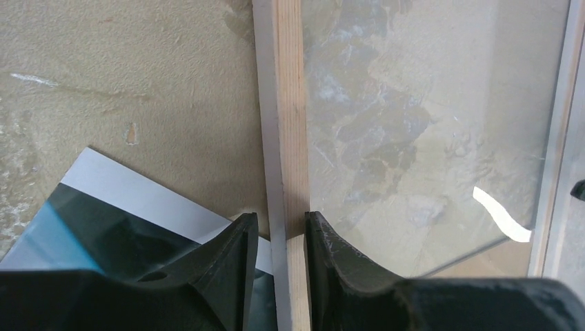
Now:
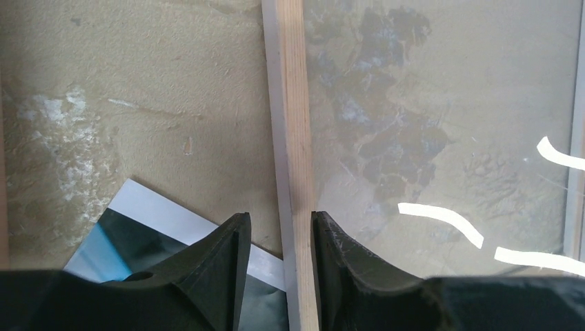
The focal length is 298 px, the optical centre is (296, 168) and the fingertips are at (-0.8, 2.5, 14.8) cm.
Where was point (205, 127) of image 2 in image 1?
[152, 111]
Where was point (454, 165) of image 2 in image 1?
[436, 147]
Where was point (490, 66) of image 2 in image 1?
[476, 38]
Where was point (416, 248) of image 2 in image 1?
[395, 234]
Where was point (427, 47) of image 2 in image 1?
[412, 15]
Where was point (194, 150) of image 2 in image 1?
[140, 139]
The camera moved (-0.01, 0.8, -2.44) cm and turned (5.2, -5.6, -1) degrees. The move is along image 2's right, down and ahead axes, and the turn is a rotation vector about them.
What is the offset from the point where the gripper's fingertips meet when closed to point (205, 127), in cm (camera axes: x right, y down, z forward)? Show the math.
Match in image 1: (152, 111)
Lens distortion: small
Without the rotation = (152, 111) rotated by (-5.2, 5.6, 1) degrees = (189, 138)
Shift in x = 189 − 205 = -16 px
Pixels from centre = 189 − 296 = -107 px
Depth = (focal length × move right − pixels from centre × move ahead) / shift = (298 × (-0.01) − (-107) × (-2.44)) / (-16) = (-2.98 − 261.08) / (-16) = -264.06 / (-16) = 16.5 cm
Right of the camera = (x − centre x) × depth / focal length = (205 − 296) × 16.5 / 298 = -5.0 cm
Down from the camera = (y − centre y) × depth / focal length = (127 − 168) × 16.5 / 298 = -2.3 cm
From the fingertips = (right, down, depth) − fingertips = (-5.0, -2.3, 16.5) − (-0.8, 2.5, 14.8) = (-4.2, -4.8, 1.7) cm
Between the fingers? no
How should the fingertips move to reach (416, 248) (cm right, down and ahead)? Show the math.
Match in image 1: (395, 234)
Lens distortion: small
Without the rotation = (395, 234) rotated by (-5.2, 5.6, 1) degrees = (430, 268)
Shift in y = 268 − 248 = 20 px
Pixels from centre = 268 − 168 = 100 px
Depth = (focal length × move down − pixels from centre × move ahead) / shift = (298 × 0.8 − 100 × (-2.44)) / 20 = (238.4 − (-244)) / 20 = 482.4 / 20 = 24.1 cm
Right of the camera = (x − centre x) × depth / focal length = (416 − 296) × 24.1 / 298 = 9.7 cm
Down from the camera = (y − centre y) × depth / focal length = (248 − 168) × 24.1 / 298 = 6.5 cm
From the fingertips = (right, down, depth) − fingertips = (9.7, 6.5, 24.1) − (-0.8, 2.5, 14.8) = (10.5, 4.0, 9.3) cm
Between the fingers? no
